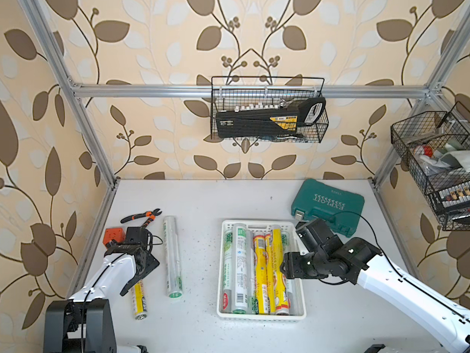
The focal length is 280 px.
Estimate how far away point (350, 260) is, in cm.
53.4
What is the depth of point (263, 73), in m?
0.906
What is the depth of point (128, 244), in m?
0.717
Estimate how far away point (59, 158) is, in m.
0.906
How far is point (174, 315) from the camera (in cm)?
87.5
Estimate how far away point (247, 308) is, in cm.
81.6
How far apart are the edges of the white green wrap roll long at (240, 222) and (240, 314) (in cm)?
30.3
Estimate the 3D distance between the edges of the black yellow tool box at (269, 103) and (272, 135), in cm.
9.5
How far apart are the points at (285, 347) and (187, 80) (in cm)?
88.2
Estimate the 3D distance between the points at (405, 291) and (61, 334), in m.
0.564
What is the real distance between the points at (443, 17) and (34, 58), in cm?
116.0
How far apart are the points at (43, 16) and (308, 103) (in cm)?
79.4
